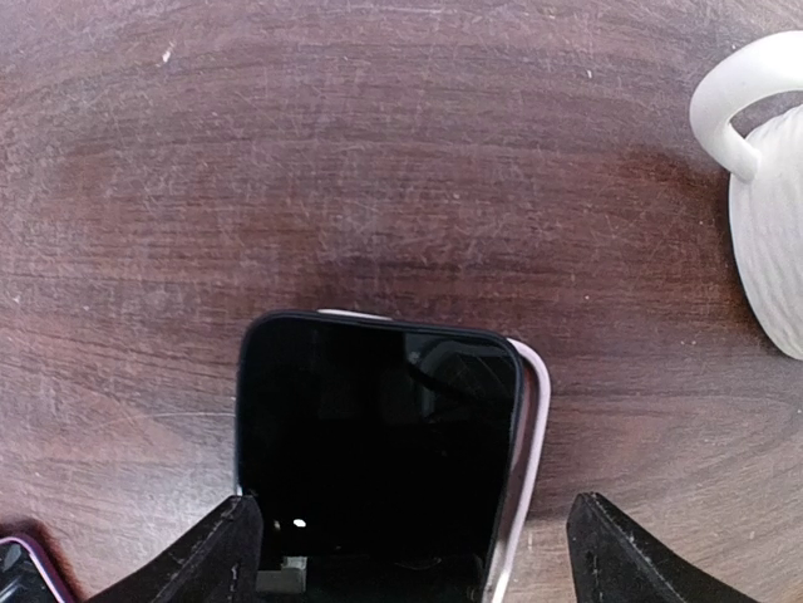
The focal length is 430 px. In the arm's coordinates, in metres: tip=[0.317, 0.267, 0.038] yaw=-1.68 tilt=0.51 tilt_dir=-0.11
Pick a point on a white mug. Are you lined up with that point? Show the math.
White mug: at (762, 162)
Spot straight below the gripper: (414, 514)
Offset right in the picture ≈ 0.123 m
Offset up in the picture ≈ 0.100 m
Picture right, in the arm's axes = (cos(yaw), sin(yaw)) = (cos(-1.68), sin(-1.68)) = (-0.109, -0.994)
Picture up, in the arm's axes = (-sin(yaw), cos(yaw)) = (0.994, -0.109)
Move = offset right × picture right + offset up × picture up = 0.123 × (-0.109, -0.994) + 0.100 × (0.994, -0.109) = (0.086, -0.133) m
New position = tip + move = (0.317, 0.267) + (0.086, -0.133) = (0.403, 0.134) m
Length of the move = √(0.086² + (-0.133)²) = 0.158 m
Lined up (within 0.02 m)? 0.158 ≥ 0.02, so no
